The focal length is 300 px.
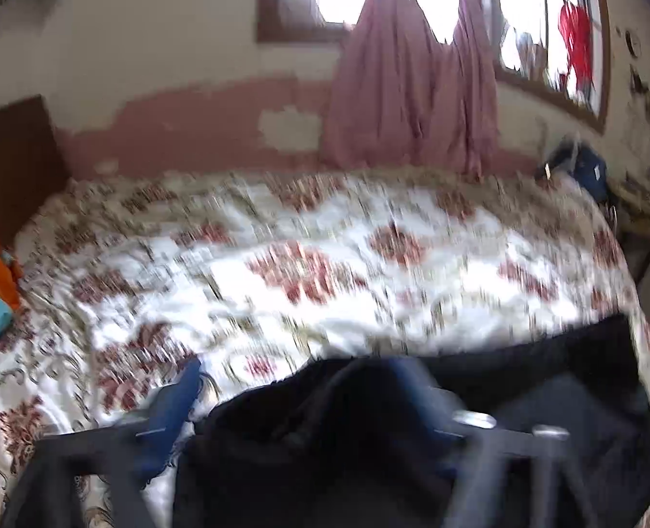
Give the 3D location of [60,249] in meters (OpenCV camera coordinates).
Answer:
(-0.733, -0.056, 0.587)

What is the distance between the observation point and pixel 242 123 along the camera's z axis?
0.96 meters

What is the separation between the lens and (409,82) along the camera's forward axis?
0.85 metres

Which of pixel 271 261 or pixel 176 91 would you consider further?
pixel 176 91

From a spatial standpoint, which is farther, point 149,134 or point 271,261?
point 149,134

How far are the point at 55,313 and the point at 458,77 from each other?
1.36 meters

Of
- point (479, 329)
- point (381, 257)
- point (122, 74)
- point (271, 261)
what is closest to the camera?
point (479, 329)

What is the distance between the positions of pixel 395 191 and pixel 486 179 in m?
0.48

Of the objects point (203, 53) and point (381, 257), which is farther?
point (203, 53)

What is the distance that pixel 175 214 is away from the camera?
2.263 ft

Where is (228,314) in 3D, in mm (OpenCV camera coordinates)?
(-129, 67, 380)

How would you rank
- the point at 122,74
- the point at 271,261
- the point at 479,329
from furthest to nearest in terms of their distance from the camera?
the point at 122,74, the point at 271,261, the point at 479,329

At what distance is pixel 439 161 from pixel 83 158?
4.701 feet

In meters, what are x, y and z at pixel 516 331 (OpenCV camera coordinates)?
(0.299, 0.099, 0.385)

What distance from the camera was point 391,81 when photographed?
84.7cm

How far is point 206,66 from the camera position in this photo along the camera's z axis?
32.17 inches

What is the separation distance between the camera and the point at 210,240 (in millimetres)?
625

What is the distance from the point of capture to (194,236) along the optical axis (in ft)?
2.10

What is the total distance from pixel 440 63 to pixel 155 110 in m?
1.04

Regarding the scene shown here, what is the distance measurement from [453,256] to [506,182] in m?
0.74

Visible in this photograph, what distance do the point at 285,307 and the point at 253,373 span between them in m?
0.12

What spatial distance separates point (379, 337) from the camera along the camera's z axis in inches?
15.65

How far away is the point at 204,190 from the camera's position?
2.473ft
